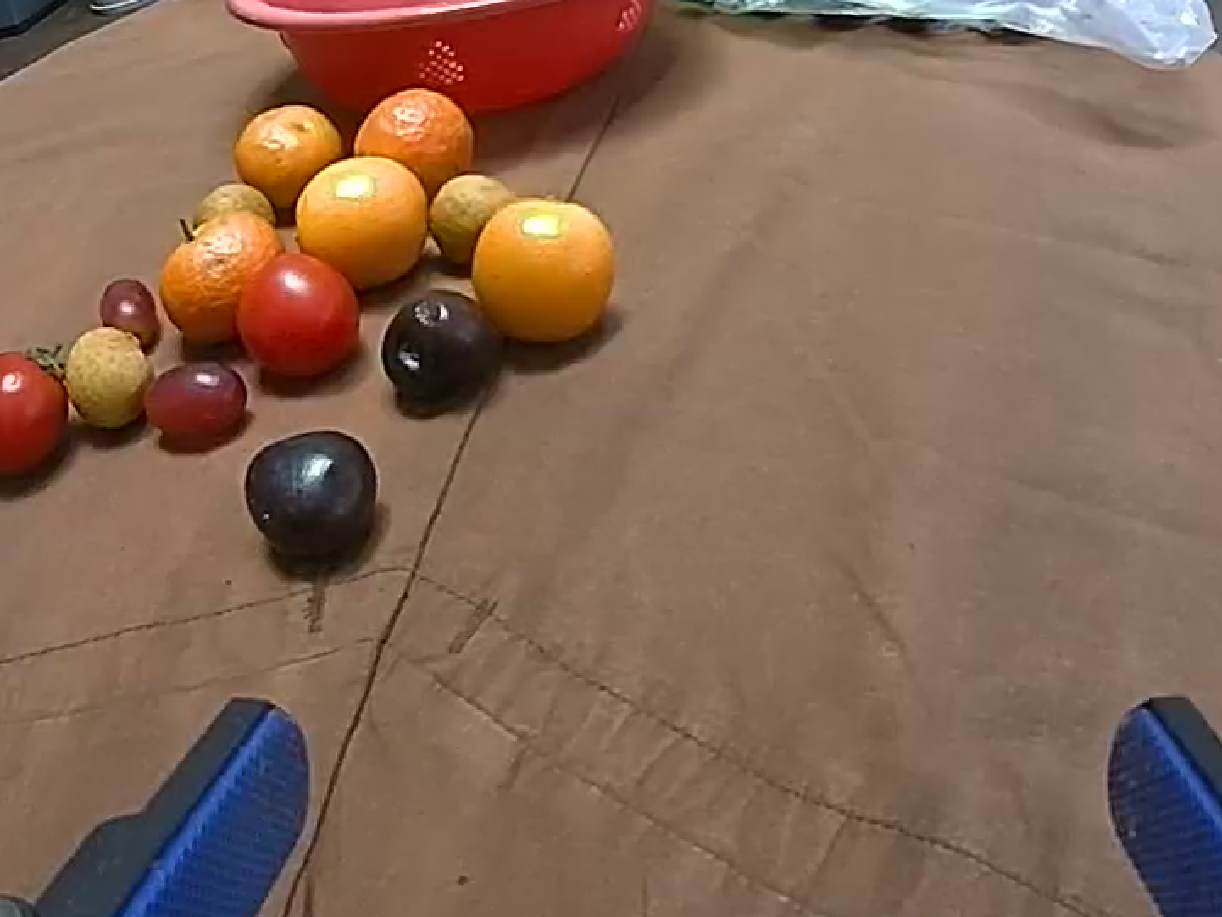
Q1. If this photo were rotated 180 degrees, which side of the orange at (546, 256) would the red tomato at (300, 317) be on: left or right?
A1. right

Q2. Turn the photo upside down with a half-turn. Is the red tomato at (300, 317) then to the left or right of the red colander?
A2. right

